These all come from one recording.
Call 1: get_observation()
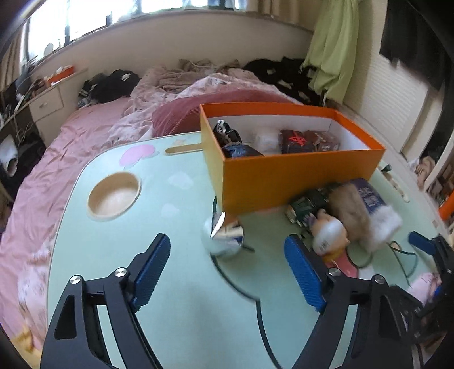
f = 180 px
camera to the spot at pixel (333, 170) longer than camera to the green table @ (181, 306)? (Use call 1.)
yes
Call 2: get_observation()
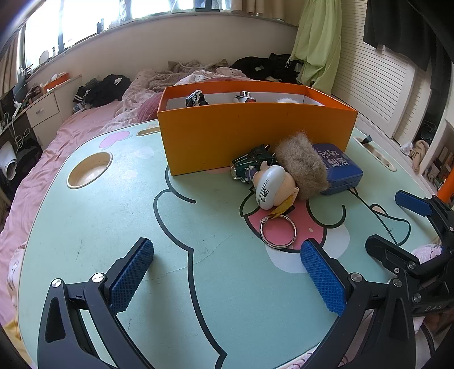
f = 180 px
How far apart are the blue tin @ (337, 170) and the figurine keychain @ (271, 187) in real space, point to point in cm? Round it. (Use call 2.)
8
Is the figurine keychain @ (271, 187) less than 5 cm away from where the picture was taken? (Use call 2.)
no
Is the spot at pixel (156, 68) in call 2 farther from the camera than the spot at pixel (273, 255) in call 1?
yes
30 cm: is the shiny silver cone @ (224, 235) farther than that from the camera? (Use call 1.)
no
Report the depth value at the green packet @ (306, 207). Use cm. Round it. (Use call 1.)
15
